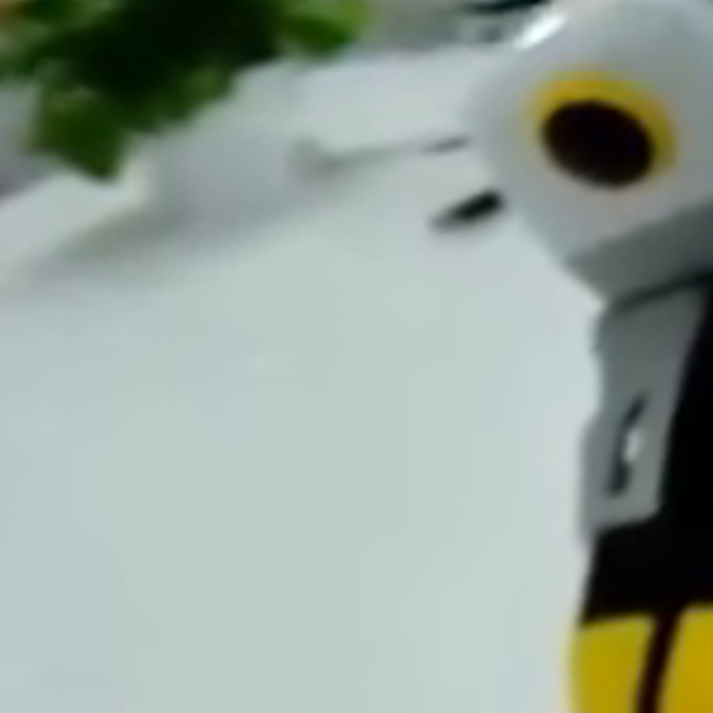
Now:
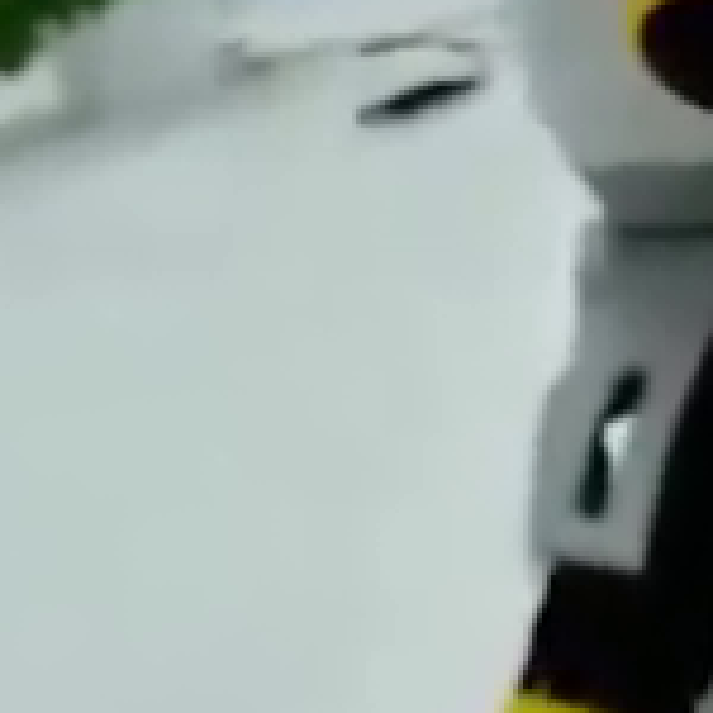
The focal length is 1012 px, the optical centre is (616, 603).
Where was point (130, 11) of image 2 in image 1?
[212, 121]
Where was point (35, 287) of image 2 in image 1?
[161, 391]
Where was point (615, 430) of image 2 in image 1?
moved
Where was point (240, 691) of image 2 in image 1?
out of view
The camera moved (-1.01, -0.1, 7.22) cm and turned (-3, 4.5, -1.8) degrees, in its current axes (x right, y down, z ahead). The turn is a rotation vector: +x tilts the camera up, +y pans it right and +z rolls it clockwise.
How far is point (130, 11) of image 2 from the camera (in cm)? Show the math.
Match in image 1: (212, 121)
Lens distortion: too large to triangulate
Estimated depth ≈ 61.1 cm
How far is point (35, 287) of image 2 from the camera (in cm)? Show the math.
Match in image 1: (161, 391)
Lens distortion: too large to triangulate
Estimated depth ≈ 39.0 cm
